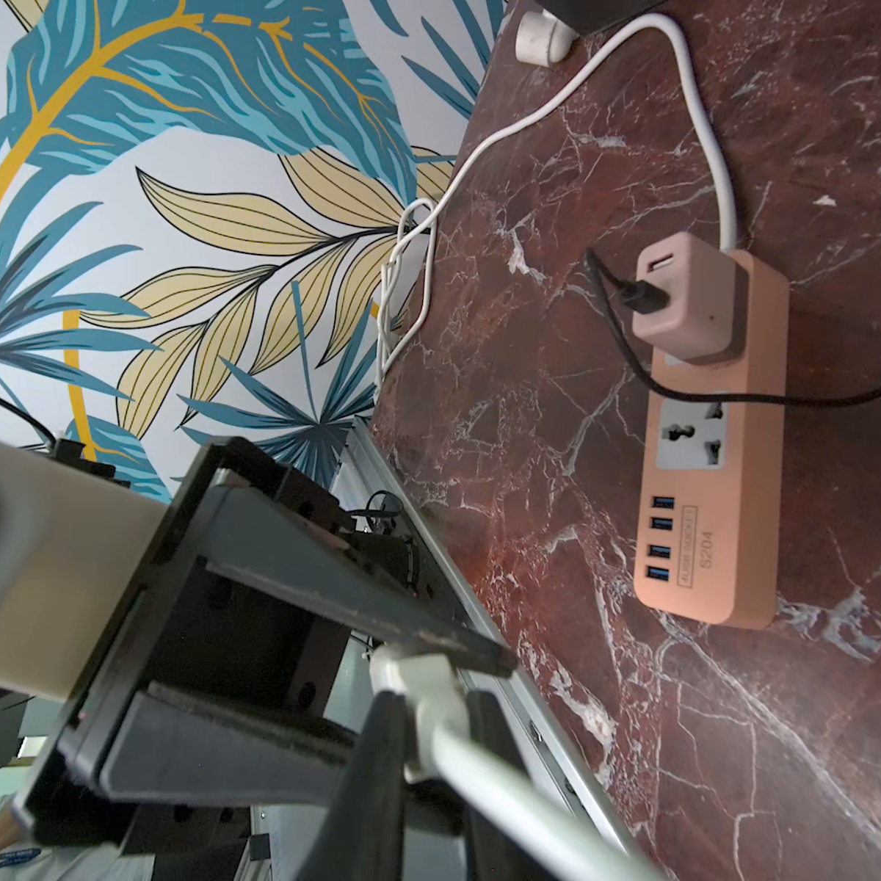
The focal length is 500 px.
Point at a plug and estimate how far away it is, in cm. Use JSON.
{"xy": [687, 298], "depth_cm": 19.9}
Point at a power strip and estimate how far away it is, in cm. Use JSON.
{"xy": [711, 481], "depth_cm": 22.1}
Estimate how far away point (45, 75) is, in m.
0.51
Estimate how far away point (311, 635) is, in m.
0.16
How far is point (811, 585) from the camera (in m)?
0.21
